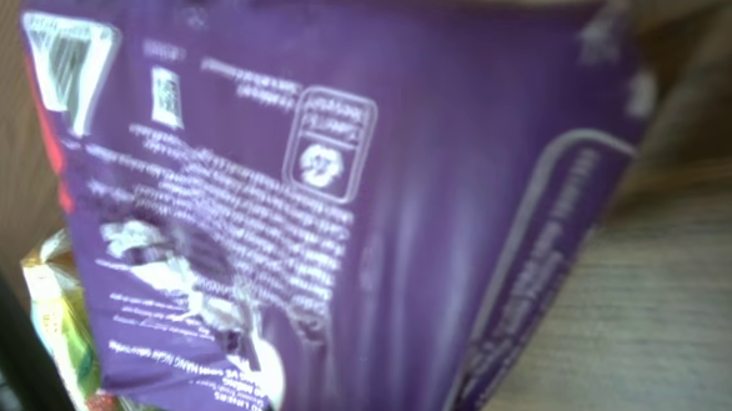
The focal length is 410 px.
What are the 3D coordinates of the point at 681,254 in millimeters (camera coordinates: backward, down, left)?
(-90, 11, -71)

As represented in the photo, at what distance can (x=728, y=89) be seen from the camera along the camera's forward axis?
7.6 centimetres

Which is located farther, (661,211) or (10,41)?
(10,41)

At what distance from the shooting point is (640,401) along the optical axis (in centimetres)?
10.6

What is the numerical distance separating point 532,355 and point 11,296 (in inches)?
23.30

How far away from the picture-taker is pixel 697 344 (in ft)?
0.308

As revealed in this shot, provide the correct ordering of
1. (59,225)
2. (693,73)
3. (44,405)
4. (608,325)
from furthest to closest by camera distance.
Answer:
1. (44,405)
2. (59,225)
3. (608,325)
4. (693,73)

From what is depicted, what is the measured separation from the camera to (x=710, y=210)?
8.4cm

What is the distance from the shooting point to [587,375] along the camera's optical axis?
0.112 meters

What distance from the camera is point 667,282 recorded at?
3.66 inches

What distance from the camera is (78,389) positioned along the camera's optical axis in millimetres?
227

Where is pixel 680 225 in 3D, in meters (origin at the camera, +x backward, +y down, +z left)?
(-0.088, 0.004, -0.069)

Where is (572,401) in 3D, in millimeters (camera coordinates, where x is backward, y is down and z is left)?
(-117, 58, -61)

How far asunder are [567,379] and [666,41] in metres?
0.090

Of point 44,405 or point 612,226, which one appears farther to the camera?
point 44,405

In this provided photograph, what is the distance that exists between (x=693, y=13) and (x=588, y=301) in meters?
0.068

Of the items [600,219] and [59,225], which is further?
[59,225]

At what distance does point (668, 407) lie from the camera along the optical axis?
10.2 centimetres

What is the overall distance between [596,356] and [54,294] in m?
0.260

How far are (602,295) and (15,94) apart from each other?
344mm

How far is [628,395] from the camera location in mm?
107

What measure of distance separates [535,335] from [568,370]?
0.013 metres

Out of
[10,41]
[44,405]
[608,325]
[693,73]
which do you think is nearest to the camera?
[693,73]
